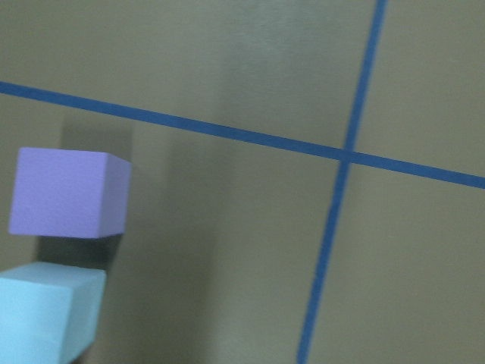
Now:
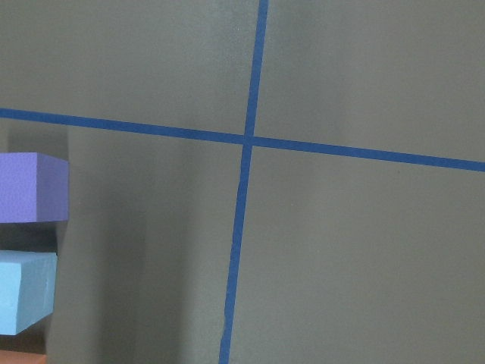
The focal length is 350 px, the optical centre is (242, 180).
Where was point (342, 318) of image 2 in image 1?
out of view
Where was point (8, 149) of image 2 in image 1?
[61, 141]
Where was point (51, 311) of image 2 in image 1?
[93, 340]
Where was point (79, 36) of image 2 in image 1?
[156, 13]
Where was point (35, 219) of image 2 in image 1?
[96, 235]
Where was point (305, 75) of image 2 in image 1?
[422, 84]
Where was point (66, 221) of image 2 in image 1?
[121, 235]
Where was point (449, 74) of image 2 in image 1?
out of view
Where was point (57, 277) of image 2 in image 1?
[105, 301]
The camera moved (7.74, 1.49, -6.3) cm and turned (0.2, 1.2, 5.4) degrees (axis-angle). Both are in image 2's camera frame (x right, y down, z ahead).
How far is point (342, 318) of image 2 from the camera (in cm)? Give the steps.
In image 1: out of view, so can't triangulate
Depth by eye ~ 36.8 cm
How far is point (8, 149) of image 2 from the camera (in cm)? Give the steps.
In image 1: (61, 141)
Lens distortion: small
Without the rotation = (61, 141) rotated by (-0.2, -1.2, -5.4) degrees = (49, 160)
Parallax in x = 49 - 8 = 41 px
Pixels from centre = 49 - 242 = -193 px
Depth = (focal length * move right - pixels from centre * move ahead) / parallax = (350 * 7.74 - (-193) * (-6.3)) / 41 = (2709 - 1215.9) / 41 = 1493.1 / 41 = 36.4 cm
